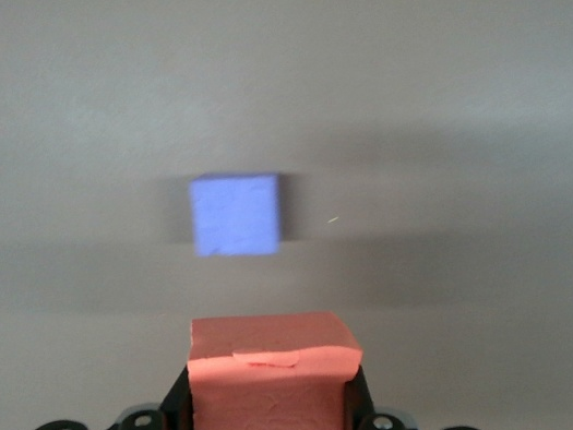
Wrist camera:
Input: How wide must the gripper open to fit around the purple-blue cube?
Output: 65 mm
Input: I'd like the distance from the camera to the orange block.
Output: 143 mm
